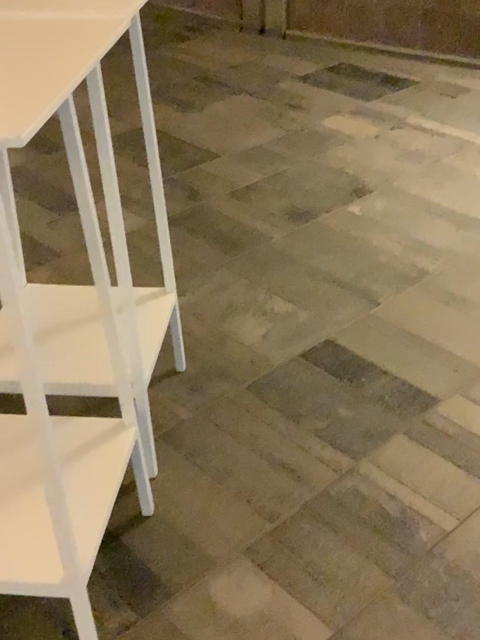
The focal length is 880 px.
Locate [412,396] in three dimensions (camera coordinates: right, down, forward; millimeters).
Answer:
(496, 220, 2521)

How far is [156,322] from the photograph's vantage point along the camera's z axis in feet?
7.76

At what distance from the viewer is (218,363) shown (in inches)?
106

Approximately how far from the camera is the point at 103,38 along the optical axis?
148 centimetres

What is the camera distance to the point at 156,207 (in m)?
2.36

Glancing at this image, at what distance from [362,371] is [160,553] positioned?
874 mm

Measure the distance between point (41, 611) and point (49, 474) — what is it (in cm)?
32

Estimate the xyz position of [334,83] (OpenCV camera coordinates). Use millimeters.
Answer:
(534, -1345, 4901)

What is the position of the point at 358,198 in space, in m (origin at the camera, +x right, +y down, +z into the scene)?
(0.50, -0.51, 3.63)

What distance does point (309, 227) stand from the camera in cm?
342

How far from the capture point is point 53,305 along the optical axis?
2.44 metres

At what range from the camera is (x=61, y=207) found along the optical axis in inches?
141

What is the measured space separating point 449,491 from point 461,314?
0.83 m

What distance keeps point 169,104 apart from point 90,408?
2925mm

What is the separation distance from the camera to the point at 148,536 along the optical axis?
2110 millimetres

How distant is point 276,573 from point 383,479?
0.41 m

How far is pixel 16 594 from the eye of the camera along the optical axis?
1.72m
